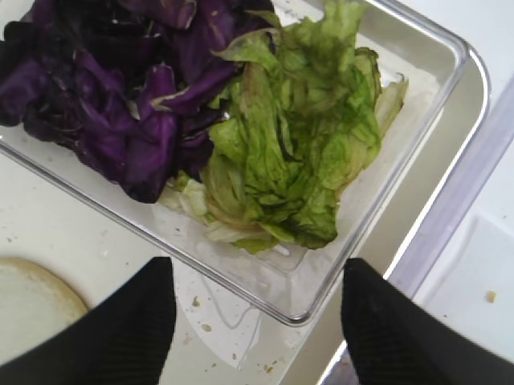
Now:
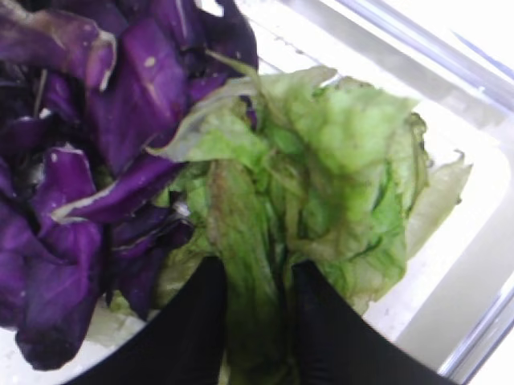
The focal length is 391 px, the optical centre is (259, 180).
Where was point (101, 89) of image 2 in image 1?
[186, 28]
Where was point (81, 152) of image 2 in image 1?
[170, 67]
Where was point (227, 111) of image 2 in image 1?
[258, 37]
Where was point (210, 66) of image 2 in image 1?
[246, 22]
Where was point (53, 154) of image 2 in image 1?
[154, 67]
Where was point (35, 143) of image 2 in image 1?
[146, 58]
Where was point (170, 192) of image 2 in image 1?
[220, 99]
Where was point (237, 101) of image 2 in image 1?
[264, 34]
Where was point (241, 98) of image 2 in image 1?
[266, 33]
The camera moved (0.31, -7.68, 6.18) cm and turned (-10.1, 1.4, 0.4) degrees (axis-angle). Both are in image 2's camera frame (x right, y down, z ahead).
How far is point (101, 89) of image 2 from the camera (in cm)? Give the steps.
Same point in image 1: (186, 28)
Lens distortion: small
Without the rotation = (186, 28) rotated by (10.1, -1.4, -0.4) degrees = (167, -59)
Parallax in y = -59 - 89 = -148 px
Pixels from centre = -59 - 180 = -239 px
Depth = (focal length × move down - pixels from centre × move ahead) / parallax = (391 × (-7.68) - (-239) × 6.18) / (-148) = (-3002.88 - (-1477.02)) / (-148) = -1525.86 / (-148) = 10.3 cm
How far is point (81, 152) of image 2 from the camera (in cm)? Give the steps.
Same point in image 1: (170, 67)
Lens distortion: small
Without the rotation = (170, 67) rotated by (10.1, -1.4, -0.4) degrees = (152, -13)
Parallax in y = -13 - 152 = -165 px
Pixels from centre = -13 - 180 = -193 px
Depth = (focal length × move down - pixels from centre × move ahead) / parallax = (391 × (-7.68) - (-193) × 6.18) / (-165) = (-3002.88 - (-1192.74)) / (-165) = -1810.14 / (-165) = 11.0 cm
